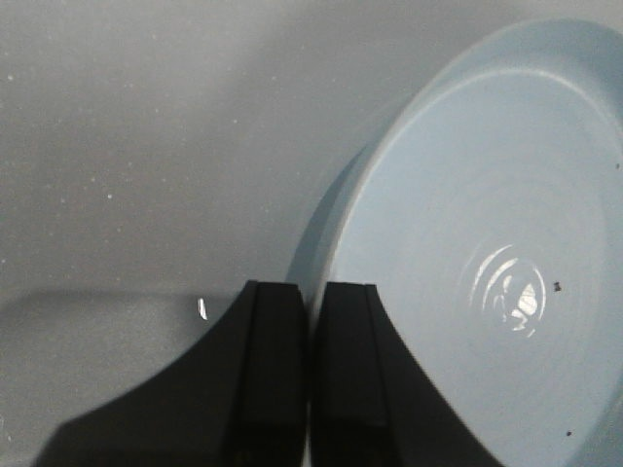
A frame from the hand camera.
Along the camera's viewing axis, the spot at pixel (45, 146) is 0.115 meters out.
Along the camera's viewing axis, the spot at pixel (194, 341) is 0.143 meters out.
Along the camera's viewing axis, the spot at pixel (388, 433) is 0.070 meters out.
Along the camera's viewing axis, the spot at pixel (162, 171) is 0.129 meters out.
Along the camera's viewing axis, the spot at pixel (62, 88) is 0.114 meters out.
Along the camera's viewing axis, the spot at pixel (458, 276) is 0.160 meters out.
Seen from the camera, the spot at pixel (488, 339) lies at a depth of 0.168 meters.
